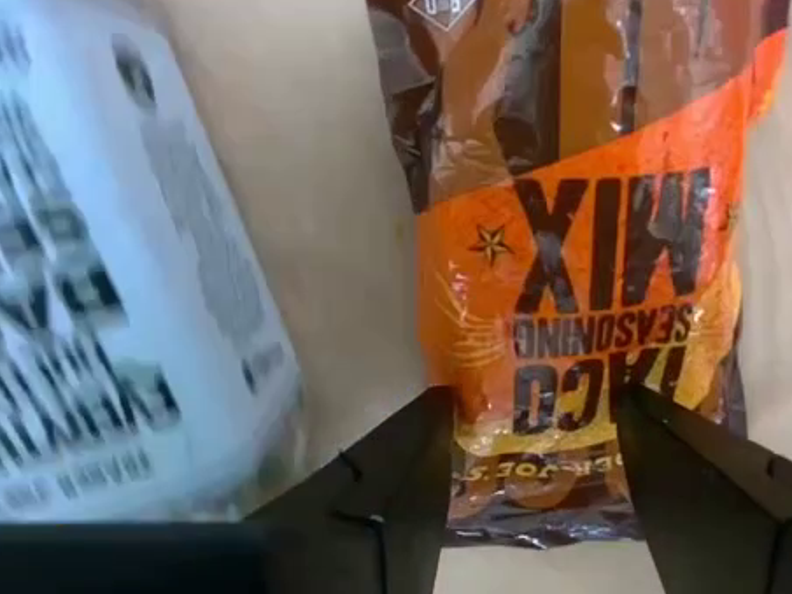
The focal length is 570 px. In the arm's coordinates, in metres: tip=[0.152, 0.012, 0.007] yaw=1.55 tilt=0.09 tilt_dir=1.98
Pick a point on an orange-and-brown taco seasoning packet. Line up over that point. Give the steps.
Orange-and-brown taco seasoning packet: at (591, 291)
Where the gripper would land: (534, 407)
Offset right in the image ≈ 0.006 m
Offset up in the image ≈ 0.026 m
Image right, in the arm's axes = (cos(yaw), sin(yaw)) = (cos(1.55), sin(1.55)) = (0.021, 1.000)
Image up, in the arm's axes = (-sin(yaw), cos(yaw)) = (-1.000, 0.021)
Move = offset right × image right + offset up × image up = 0.006 × (0.021, 1.000) + 0.026 × (-1.000, 0.021) = (-0.026, 0.007) m
New position = tip + move = (0.152, 0.012) + (-0.026, 0.007) = (0.126, 0.019) m
Distance to move = √((-0.026)² + 0.007²) = 0.027 m
Lined up before the move (within 0.02 m)? 0.027 ≥ 0.02, so no
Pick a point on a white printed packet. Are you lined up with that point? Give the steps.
White printed packet: at (74, 291)
Where the gripper would land: (534, 407)
Offset right in the image ≈ -0.062 m
Offset up in the image ≈ 0.033 m
Image right, in the arm's axes = (cos(yaw), sin(yaw)) = (cos(1.55), sin(1.55)) = (0.021, 1.000)
Image up, in the arm's axes = (-sin(yaw), cos(yaw)) = (-1.000, 0.021)
Move = offset right × image right + offset up × image up = -0.062 × (0.021, 1.000) + 0.033 × (-1.000, 0.021) = (-0.034, -0.061) m
New position = tip + move = (0.152, 0.012) + (-0.034, -0.061) = (0.118, -0.049) m
Distance to move = √((-0.034)² + (-0.061)²) = 0.070 m
Lined up (within 0.02 m)? 0.070 ≥ 0.02, so no
